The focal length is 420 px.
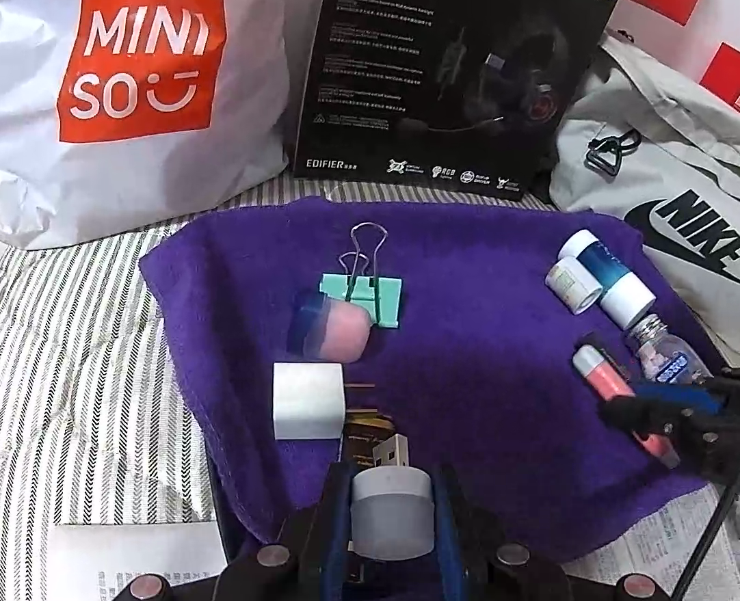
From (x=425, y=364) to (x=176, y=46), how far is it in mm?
204

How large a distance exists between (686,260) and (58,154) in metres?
0.47

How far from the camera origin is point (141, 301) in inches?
8.50

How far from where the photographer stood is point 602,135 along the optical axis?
32.1 centimetres

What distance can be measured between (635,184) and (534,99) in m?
0.12

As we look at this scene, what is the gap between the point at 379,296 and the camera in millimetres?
218

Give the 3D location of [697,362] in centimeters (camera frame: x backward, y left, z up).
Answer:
(-20.9, -21.2, -3.1)

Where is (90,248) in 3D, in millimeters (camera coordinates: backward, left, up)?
(-237, 187, 43)

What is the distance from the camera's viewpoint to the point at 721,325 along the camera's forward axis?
305 mm

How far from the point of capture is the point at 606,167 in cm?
32.0

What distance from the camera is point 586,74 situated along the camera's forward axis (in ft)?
0.96

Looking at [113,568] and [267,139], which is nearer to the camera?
[113,568]

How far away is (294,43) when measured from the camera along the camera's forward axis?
0.25 metres

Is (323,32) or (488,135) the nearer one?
(323,32)

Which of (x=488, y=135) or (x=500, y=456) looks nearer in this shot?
(x=500, y=456)

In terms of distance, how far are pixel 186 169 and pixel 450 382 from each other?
19.5 centimetres

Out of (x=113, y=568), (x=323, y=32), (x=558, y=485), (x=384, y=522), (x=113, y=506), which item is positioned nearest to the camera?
(x=384, y=522)

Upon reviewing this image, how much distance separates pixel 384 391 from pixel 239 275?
9.7 centimetres

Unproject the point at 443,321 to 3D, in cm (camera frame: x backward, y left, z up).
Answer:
(-23.6, -4.2, -1.1)

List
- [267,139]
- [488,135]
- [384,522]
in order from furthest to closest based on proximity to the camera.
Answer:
[488,135] → [267,139] → [384,522]

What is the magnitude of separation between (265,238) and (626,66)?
1.004 feet

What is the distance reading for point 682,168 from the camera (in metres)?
0.29

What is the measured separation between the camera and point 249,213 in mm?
224
